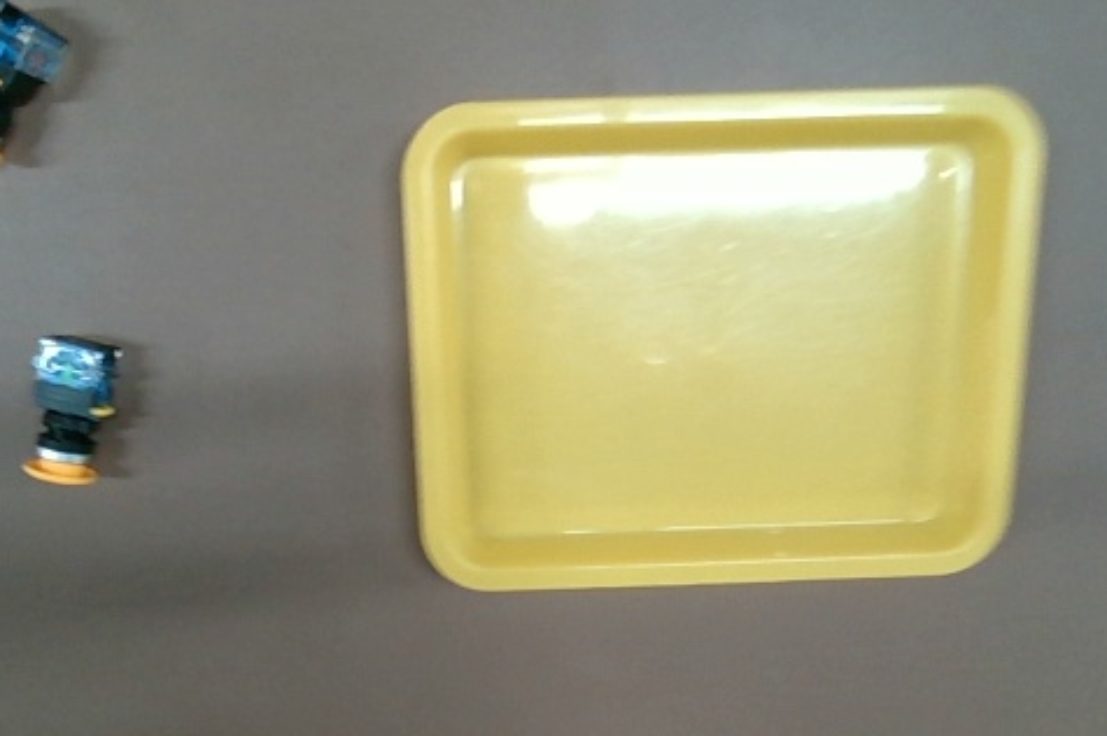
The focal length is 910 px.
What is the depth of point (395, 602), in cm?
54.4
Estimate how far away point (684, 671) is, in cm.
55.4
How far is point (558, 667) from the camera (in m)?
0.553
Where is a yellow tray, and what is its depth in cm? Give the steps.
Location: (721, 569)
Edge pixels: (410, 349), (1029, 327)
Span in pixels = √((1029 - 410)² + (349 - 327)²) = 619 px
Actual span ≈ 33.4 cm
Distance from the camera = focal length × actual span / span in pixels = 910 × 33.4 / 619 = 49.1 cm
